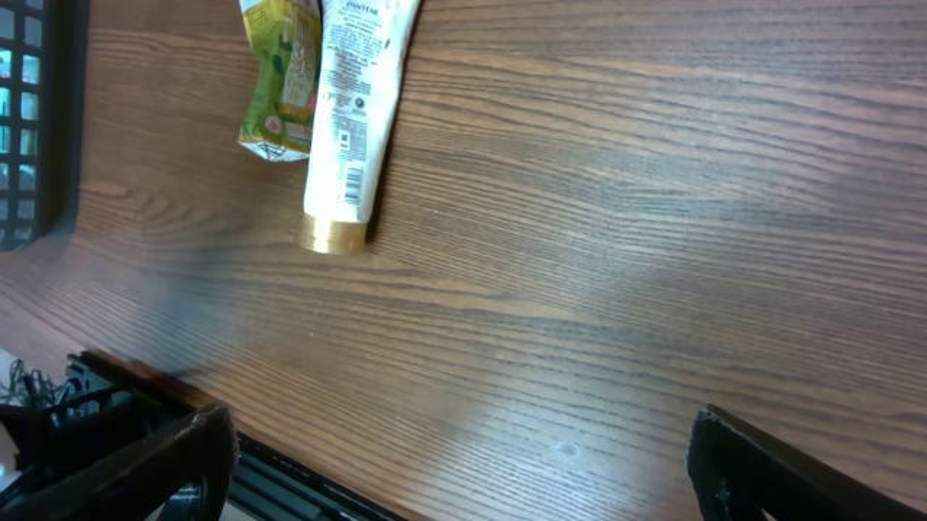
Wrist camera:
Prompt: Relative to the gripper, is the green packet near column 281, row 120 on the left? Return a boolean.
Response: True

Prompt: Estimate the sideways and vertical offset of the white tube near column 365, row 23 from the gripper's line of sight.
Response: Move 0.066 meters left and 0.084 meters up.

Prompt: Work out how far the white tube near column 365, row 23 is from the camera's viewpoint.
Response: The white tube near column 365, row 23 sits about 0.322 meters away.

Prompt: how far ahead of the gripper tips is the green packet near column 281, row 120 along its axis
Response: Something like 0.297 meters.

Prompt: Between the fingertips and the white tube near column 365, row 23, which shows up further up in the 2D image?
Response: In the 2D image, the white tube near column 365, row 23 appears further up.

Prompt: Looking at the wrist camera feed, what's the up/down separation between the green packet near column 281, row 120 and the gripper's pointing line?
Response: Estimate: 0.018 meters up.

